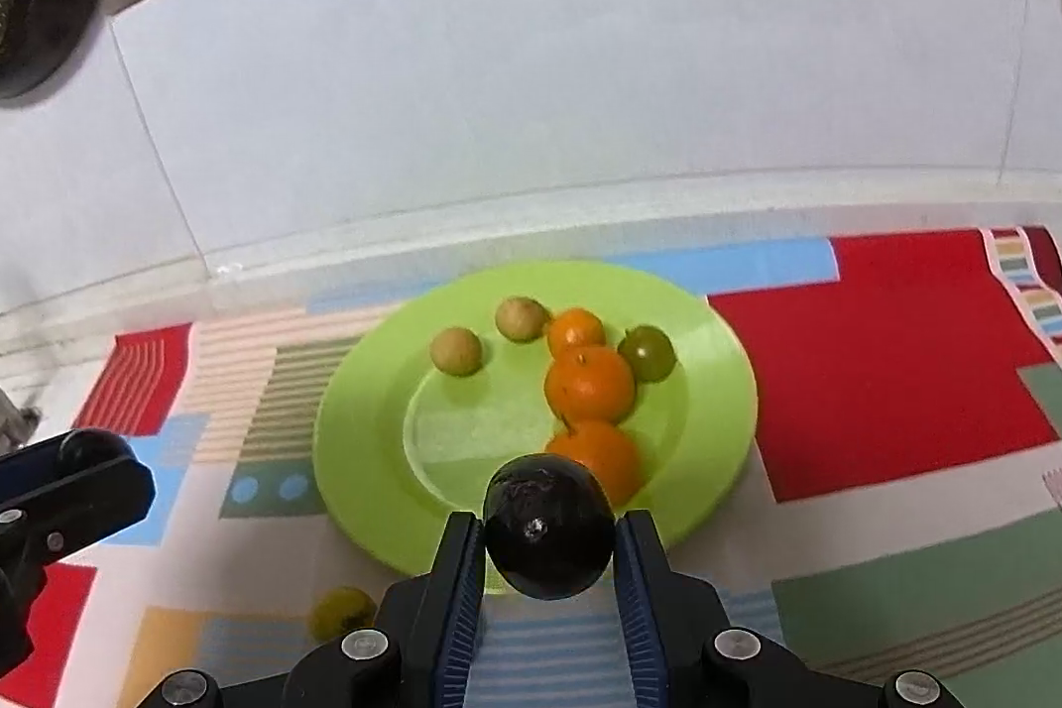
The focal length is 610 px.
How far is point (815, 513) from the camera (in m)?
0.240
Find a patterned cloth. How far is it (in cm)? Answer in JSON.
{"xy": [885, 377], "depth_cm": 29.0}
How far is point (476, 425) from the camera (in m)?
0.302
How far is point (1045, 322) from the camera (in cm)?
30.0
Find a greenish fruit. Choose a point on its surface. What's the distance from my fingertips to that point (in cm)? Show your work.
Where the fingertips would meet: pixel (553, 533), depth ≈ 12.9 cm
Greenish fruit: pixel (650, 353), depth ≈ 29.5 cm
Ahead = object depth − fingertip depth = 29.5 − 12.9 = 16.6 cm
Right of the fingertips ≈ 4.9 cm
Down from the fingertips ≈ -4.2 cm
Straight-line distance = √(ahead² + right² + down²) = √(16.6² + 4.9² + (-4.2)²) = 17.8 cm
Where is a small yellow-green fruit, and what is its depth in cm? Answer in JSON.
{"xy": [343, 613], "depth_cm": 21.0}
